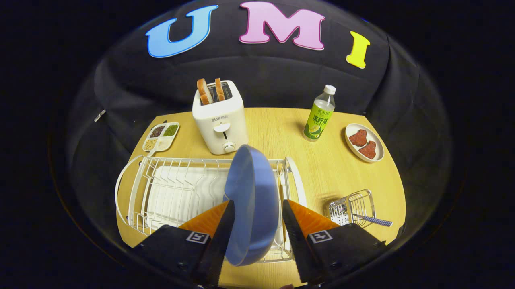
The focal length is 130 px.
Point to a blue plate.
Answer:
(251, 201)

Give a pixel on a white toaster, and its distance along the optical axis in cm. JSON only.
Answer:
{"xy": [219, 120], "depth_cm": 26.7}

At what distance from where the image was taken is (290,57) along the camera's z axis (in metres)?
0.392

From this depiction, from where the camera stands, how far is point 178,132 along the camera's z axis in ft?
1.422

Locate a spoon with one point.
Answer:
(374, 220)

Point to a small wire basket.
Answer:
[354, 206]

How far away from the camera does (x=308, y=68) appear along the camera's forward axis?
0.435 m

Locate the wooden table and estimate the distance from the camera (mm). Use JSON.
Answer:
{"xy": [321, 168], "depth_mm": 350}

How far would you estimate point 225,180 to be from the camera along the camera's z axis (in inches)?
12.28

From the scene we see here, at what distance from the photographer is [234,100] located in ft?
0.917

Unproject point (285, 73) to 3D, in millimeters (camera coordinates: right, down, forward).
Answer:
(102, -366, 458)

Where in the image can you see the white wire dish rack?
(177, 192)

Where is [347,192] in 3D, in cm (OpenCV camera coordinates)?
(24.7, 14.2, 29.8)

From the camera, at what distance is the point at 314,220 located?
89 mm

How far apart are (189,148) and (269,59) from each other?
1.576 ft

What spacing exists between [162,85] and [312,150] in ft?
2.254

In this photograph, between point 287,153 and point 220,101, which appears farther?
point 287,153

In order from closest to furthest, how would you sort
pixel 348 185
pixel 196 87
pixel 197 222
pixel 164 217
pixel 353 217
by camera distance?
pixel 197 222
pixel 353 217
pixel 164 217
pixel 348 185
pixel 196 87

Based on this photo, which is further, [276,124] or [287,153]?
[276,124]

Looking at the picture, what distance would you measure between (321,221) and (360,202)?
1.040 feet

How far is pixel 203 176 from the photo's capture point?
12.47 inches

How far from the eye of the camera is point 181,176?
0.311 m

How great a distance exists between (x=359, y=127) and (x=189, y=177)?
2.169 feet
